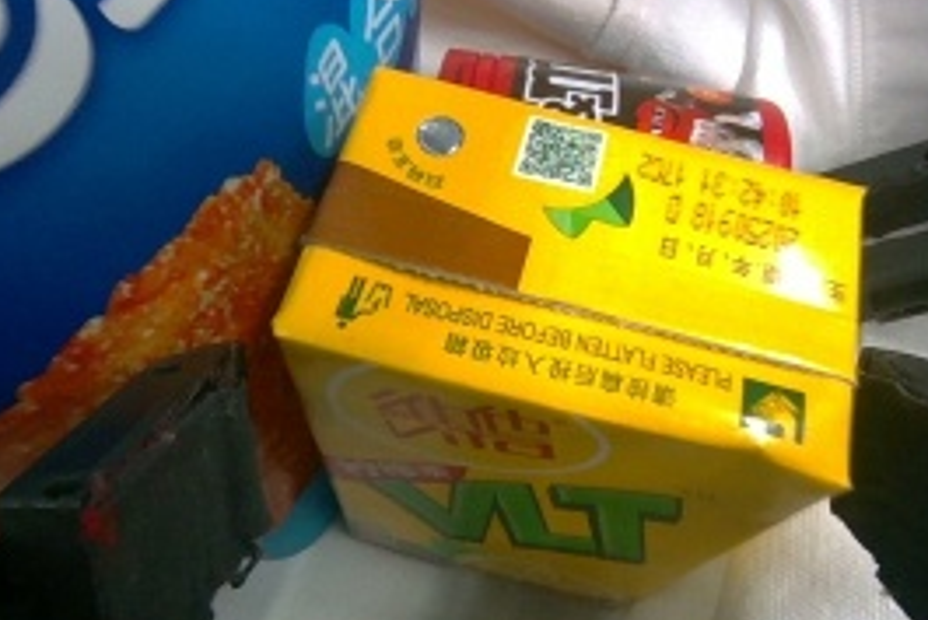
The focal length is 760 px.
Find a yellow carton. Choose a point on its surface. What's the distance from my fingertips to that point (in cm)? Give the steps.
Where the fingertips would meet: at (544, 378), depth ≈ 11.2 cm
Yellow carton: at (565, 320), depth ≈ 8.4 cm
Ahead = object depth - fingertip depth = 8.4 - 11.2 = -2.8 cm
Right of the fingertips ≈ 0.0 cm
Down from the fingertips ≈ -0.7 cm
Straight-line distance = sqrt(ahead^2 + right^2 + down^2) = sqrt((-2.8)^2 + 0.0^2 + (-0.7)^2) = 2.9 cm
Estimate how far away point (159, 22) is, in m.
0.07
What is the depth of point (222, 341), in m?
0.10
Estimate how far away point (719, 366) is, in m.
0.08
